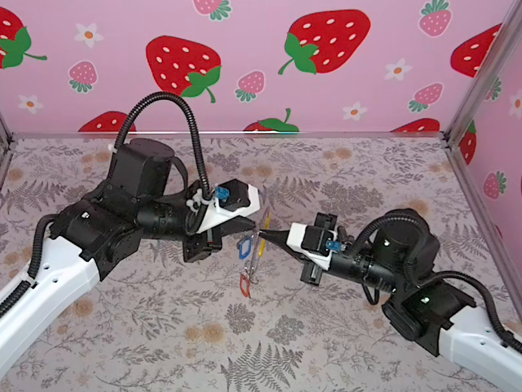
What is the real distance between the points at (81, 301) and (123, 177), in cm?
49.5
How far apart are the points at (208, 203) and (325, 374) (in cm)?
48.8
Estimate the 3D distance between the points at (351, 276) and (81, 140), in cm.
83.2
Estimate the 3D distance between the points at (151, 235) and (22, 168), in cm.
69.7
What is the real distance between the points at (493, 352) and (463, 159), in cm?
86.2
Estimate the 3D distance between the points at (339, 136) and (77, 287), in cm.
91.8
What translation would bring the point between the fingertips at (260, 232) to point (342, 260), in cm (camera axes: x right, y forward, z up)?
10.4, -6.1, -3.1
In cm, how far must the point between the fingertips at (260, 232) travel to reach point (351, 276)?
14.1
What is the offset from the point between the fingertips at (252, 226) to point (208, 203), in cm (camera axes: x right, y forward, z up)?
-6.4, -12.4, 4.0
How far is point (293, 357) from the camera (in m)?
0.880
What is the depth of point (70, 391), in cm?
84.4
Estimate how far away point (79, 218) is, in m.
0.532
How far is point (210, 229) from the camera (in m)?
0.613
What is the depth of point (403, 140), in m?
1.242
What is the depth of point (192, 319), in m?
0.927
